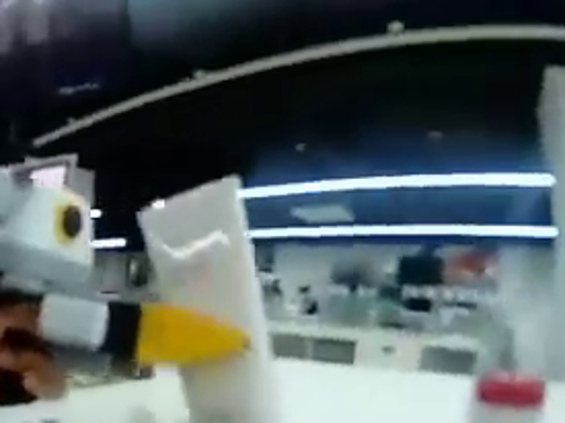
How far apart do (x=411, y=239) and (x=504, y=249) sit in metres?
1.249

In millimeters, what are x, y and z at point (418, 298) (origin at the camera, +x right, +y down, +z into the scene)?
(1710, 971, 5080)

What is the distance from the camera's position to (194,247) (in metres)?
0.207

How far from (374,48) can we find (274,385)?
10.010ft

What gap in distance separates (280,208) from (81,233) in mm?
5272

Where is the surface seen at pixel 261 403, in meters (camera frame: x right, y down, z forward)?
(-0.007, 0.086, 0.181)

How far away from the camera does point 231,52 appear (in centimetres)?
313.6

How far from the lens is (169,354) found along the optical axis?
0.178 m

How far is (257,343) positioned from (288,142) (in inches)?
173.34

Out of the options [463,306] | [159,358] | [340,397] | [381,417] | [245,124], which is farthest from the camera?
[463,306]

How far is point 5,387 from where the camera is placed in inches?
8.15

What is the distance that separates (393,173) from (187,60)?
2.677 meters

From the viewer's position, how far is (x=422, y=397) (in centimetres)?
74.1

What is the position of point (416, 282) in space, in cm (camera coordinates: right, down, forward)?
(168.8, 78.5, 514.8)

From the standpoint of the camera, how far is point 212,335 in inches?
7.20

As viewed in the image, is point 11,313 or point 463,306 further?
point 463,306

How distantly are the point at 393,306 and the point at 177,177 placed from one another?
308.2 cm

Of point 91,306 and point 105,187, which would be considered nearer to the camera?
point 91,306

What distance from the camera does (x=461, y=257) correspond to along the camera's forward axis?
506.9cm

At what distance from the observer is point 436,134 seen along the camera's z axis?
158.20 inches

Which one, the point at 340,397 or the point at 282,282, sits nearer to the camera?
the point at 340,397

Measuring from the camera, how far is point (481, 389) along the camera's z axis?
0.565 feet

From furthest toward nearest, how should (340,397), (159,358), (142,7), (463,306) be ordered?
(463,306), (142,7), (340,397), (159,358)
